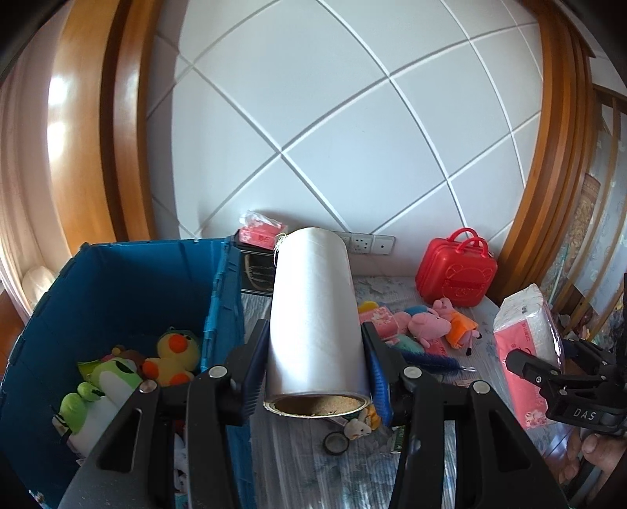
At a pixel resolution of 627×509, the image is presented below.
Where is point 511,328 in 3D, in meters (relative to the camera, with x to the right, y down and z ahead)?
(0.166, 0.053, 0.143)

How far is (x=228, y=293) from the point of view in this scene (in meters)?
0.36

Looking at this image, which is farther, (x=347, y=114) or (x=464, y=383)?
(x=347, y=114)

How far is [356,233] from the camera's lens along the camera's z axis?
0.85m

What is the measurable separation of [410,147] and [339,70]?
34.3 centimetres

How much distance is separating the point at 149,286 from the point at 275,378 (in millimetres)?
549

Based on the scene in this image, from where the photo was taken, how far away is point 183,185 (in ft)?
2.24

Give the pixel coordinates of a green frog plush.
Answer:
(105, 384)

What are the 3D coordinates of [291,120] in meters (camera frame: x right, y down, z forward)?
(-0.061, -0.426, 0.616)

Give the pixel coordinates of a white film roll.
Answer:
[315,313]

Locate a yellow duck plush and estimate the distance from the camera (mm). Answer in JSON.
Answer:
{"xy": [174, 356], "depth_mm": 452}

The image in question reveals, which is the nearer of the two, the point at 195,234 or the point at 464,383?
the point at 464,383

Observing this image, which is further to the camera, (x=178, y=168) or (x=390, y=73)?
(x=178, y=168)

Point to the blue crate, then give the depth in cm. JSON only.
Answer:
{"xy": [117, 274], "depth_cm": 45.0}

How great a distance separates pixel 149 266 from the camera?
1.517ft

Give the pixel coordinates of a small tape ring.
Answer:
(336, 443)

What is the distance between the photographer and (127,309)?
0.50 metres

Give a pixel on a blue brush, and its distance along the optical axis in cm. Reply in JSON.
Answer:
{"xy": [426, 358], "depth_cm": 52.5}

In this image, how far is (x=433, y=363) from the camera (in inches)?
20.46

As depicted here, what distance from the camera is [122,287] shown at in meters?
0.47

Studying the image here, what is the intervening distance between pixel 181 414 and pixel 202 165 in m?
0.76

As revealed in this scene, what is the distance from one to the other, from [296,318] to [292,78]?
0.71 metres

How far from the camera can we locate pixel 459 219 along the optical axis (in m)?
0.85
